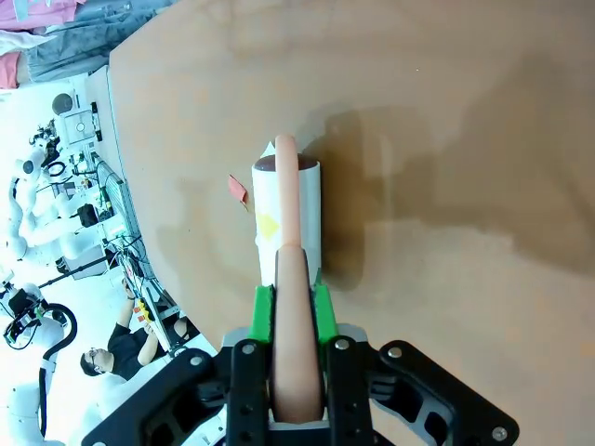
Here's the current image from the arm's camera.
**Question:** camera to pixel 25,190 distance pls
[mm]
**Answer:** about 1345 mm

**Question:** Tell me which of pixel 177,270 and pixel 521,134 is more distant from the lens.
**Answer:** pixel 177,270

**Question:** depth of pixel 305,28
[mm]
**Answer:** about 187 mm

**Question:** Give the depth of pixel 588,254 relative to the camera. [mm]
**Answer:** about 100 mm

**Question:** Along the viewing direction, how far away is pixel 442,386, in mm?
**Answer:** about 93 mm

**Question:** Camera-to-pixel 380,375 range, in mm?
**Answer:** about 105 mm

